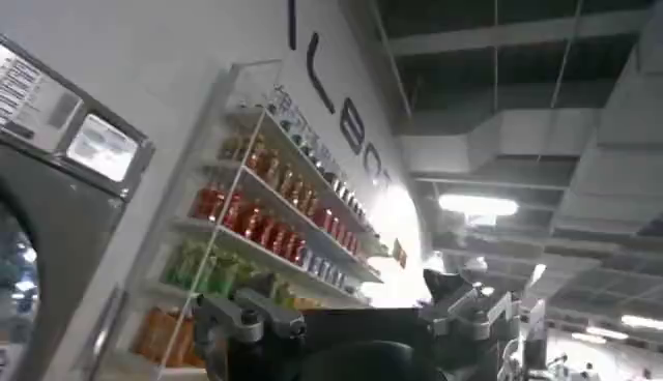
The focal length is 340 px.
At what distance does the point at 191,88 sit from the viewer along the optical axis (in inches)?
70.85

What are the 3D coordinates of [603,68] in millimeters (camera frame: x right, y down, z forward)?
(2933, -1406, 3714)

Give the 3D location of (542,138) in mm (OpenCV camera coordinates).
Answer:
(2716, -776, 4471)

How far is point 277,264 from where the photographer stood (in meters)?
2.106

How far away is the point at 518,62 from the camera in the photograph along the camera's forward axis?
3994mm

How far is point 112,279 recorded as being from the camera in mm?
1500

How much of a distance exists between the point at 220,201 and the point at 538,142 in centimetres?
443.0

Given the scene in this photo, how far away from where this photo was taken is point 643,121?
3.092m

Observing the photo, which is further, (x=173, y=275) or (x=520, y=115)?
(x=520, y=115)

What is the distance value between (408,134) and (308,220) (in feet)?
9.946

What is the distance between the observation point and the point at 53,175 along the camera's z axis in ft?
1.723

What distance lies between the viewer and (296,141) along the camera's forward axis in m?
2.033

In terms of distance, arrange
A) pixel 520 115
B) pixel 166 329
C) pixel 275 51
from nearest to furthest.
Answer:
pixel 166 329
pixel 275 51
pixel 520 115

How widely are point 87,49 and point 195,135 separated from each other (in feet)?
1.980

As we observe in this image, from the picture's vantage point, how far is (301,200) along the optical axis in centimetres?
223.2

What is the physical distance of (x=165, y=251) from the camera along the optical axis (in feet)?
5.472

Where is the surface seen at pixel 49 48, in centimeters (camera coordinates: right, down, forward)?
(-104.6, -54.5, 124.1)

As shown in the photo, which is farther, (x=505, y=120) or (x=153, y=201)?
(x=505, y=120)

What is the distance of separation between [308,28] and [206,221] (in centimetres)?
194.3

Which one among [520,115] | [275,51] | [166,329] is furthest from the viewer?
[520,115]

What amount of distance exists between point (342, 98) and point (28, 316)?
3150mm

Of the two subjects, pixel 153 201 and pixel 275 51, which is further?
pixel 275 51

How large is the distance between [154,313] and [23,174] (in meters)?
1.314
